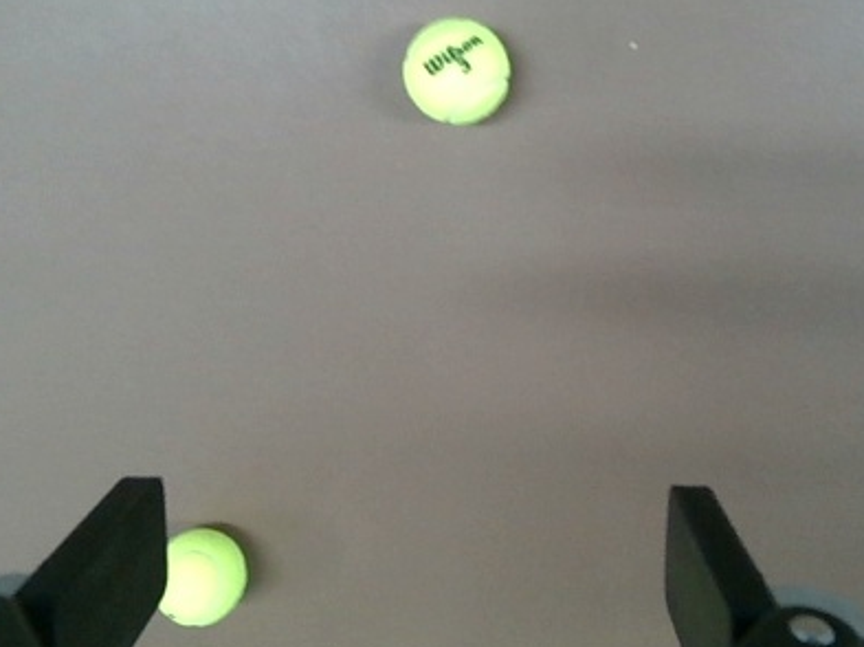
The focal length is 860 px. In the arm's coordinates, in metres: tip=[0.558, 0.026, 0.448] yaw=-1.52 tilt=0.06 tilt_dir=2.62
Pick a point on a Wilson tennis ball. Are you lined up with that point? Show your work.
Wilson tennis ball: pixel (456, 71)
Spot straight below the gripper: (476, 212)
Error right in the image ≈ -0.009 m
Error up in the image ≈ 0.099 m
Image right, in the arm's axes = (cos(yaw), sin(yaw)) = (cos(-1.52), sin(-1.52)) = (0.051, -0.999)
Image up, in the arm's axes = (-sin(yaw), cos(yaw)) = (0.999, 0.051)
Move = error right * image right + error up * image up = -0.009 * (0.051, -0.999) + 0.099 * (0.999, 0.051) = (0.098, 0.014) m
Goal = tip + move = (0.558, 0.026) + (0.098, 0.014) = (0.656, 0.040) m
Length of the move = sqrt(0.098^2 + 0.014^2) = 0.099 m
Lined up (within 0.02 m)? 0.099 >= 0.02, so no
